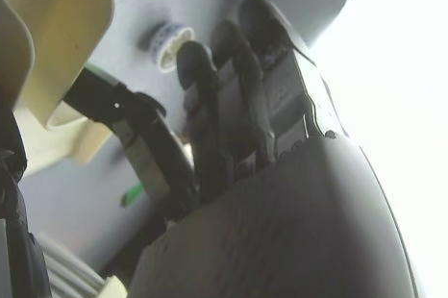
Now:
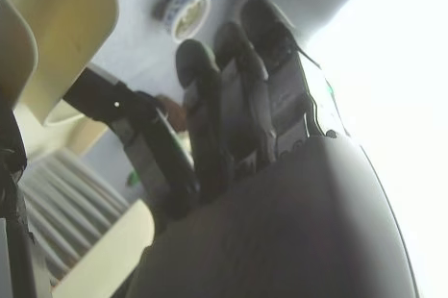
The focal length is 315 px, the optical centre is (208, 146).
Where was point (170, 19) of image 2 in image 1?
[156, 51]
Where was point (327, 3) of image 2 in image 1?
[308, 29]
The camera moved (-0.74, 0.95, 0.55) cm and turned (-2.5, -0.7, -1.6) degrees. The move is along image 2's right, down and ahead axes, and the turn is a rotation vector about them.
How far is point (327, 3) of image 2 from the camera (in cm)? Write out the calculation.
In image 1: (308, 29)
Lens distortion: small
Without the rotation = (308, 29) rotated by (2.5, 0.7, 1.6) degrees = (318, 16)
Disparity in y = 16 - 3 = 13 px
Pixels from centre = 16 - 146 = -130 px
Depth = (focal length × move down - pixels from centre × move ahead) / disparity = (315 × 0.95 - (-130) × 0.55) / 13 = (299.25 - (-71.5)) / 13 = 370.75 / 13 = 28.5 cm
